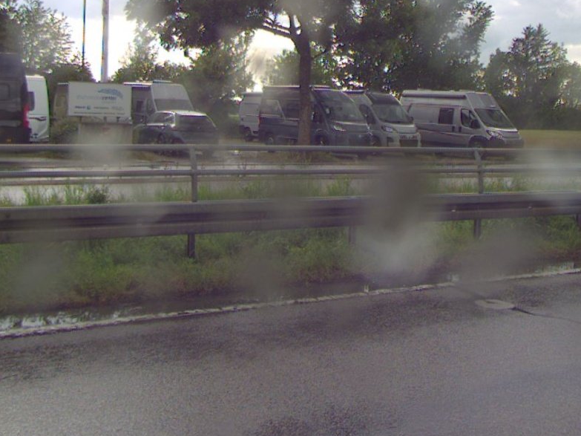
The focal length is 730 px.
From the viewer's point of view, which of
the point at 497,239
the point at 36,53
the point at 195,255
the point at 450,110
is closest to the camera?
the point at 195,255

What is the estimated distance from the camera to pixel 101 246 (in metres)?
7.68

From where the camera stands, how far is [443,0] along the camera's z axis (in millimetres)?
40292

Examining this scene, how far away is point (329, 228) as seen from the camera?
32.1ft

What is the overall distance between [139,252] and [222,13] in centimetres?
1540

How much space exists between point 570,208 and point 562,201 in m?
0.84

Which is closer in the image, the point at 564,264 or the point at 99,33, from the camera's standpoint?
the point at 564,264

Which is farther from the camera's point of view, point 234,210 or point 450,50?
point 450,50

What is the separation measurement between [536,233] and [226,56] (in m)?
50.9

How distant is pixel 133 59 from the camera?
215ft

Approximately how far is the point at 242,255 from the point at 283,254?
1.44 ft

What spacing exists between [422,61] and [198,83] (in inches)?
1051

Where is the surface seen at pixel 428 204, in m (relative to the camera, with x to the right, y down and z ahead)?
(1.64, -0.15, 8.73)

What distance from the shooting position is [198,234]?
8810 millimetres

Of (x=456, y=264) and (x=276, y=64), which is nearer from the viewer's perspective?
(x=456, y=264)

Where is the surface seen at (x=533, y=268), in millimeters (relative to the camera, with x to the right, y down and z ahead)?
(2713, 533, 8253)

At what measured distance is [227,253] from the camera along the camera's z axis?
806 cm

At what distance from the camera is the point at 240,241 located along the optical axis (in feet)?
27.9

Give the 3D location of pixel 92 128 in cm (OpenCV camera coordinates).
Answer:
(-609, -263, 2226)

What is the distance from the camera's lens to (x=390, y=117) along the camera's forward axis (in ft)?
94.1

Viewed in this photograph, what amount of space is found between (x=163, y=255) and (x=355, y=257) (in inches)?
80.3

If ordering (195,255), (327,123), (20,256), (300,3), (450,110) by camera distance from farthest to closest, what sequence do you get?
(450,110)
(327,123)
(300,3)
(195,255)
(20,256)

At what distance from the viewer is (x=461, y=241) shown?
900 centimetres
